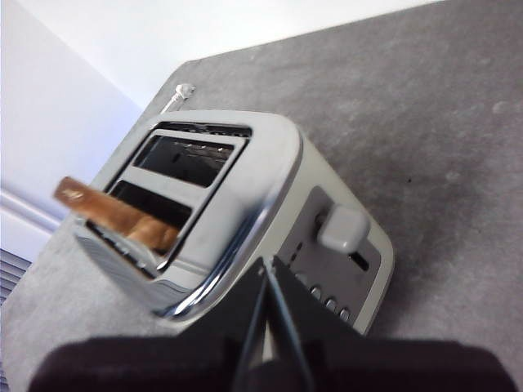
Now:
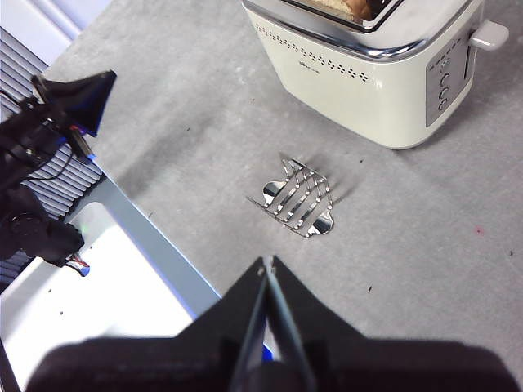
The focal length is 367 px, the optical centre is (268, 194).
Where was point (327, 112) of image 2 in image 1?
hidden
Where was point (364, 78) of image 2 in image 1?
hidden
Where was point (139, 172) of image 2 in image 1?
out of view
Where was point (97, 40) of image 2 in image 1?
[49, 255]
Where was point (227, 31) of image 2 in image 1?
hidden
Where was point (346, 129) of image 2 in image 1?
hidden
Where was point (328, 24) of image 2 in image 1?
[124, 264]
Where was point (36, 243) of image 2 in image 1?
out of view
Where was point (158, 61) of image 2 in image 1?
[91, 271]
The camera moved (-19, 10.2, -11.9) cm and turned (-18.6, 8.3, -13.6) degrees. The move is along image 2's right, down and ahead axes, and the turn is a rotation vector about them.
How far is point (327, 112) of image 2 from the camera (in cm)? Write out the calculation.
In image 1: hidden, so can't triangulate
Depth ≈ 49.0 cm
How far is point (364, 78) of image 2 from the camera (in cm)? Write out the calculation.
In image 1: hidden, so can't triangulate
Depth ≈ 35.5 cm
